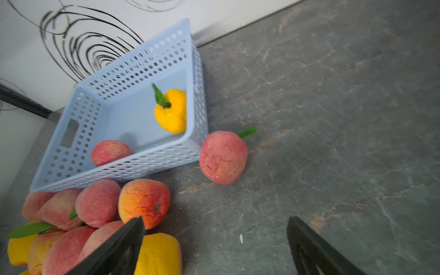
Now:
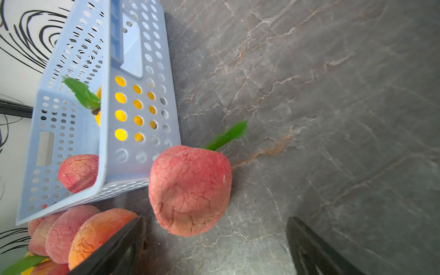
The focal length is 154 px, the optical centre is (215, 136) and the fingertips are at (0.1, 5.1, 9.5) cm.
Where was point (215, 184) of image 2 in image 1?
[243, 149]
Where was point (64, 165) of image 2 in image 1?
[100, 145]
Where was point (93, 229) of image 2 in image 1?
[143, 182]
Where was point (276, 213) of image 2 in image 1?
[270, 175]
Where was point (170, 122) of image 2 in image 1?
[205, 124]
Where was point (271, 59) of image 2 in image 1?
[270, 100]
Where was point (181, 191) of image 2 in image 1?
[228, 148]
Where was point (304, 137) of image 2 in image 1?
[285, 138]
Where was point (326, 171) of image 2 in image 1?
[295, 153]
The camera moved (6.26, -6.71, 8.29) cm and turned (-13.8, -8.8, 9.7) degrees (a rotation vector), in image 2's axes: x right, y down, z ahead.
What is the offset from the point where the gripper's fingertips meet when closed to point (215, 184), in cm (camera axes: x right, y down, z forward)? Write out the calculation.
Same point in image 1: (243, 149)
Lens distortion: small
Without the rotation = (243, 149) rotated by (13.8, 8.8, -9.7) degrees = (268, 104)
Parallax in y = 104 - 184 = -80 px
Pixels from centre = 104 - 136 = -32 px
Depth = (focal length * move down - pixels from centre * move ahead) / parallax = (154 * (-6.71) - (-32) * 8.29) / (-80) = (-1033.34 - (-265.28)) / (-80) = -768.06 / (-80) = 9.6 cm
Right of the camera: about 0.0 cm
Down from the camera: about 2.7 cm
Offset = (right, down, depth) - fingertips = (0.0, 2.7, 9.6) - (0.1, 5.1, 9.5) = (-0.1, -2.4, 0.1) cm
Between the fingers? no
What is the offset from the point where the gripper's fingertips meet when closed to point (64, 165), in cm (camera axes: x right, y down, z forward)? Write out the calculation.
Same point in image 1: (100, 145)
Lens distortion: small
Without the rotation = (100, 145) rotated by (13.8, 8.8, -9.7) degrees = (133, 124)
Parallax in x = 133 - 64 = 69 px
Pixels from centre = 133 - 215 = -82 px
Depth = (focal length * move right - pixels from centre * move ahead) / parallax = (154 * 6.26 - (-82) * 8.29) / 69 = (964.04 - (-679.78)) / 69 = 1643.82 / 69 = 23.8 cm
Right of the camera: about -23.4 cm
Down from the camera: about 4.2 cm
Offset = (right, down, depth) - fingertips = (-23.4, 4.2, 23.8) - (0.1, 5.1, 9.5) = (-23.5, -0.9, 14.3) cm
Between the fingers? no
